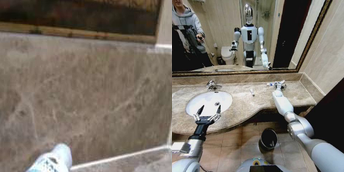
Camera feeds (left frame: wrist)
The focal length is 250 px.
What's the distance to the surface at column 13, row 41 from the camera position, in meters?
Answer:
Approximately 0.243 meters.
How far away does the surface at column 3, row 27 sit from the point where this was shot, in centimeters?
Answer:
Approximately 23.7 centimeters.
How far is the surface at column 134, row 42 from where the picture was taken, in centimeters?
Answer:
Approximately 35.5 centimeters.
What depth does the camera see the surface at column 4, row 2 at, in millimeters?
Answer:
Approximately 228 millimeters.
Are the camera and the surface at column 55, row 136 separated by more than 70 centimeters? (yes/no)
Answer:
No.
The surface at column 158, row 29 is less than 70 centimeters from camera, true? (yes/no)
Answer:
Yes.
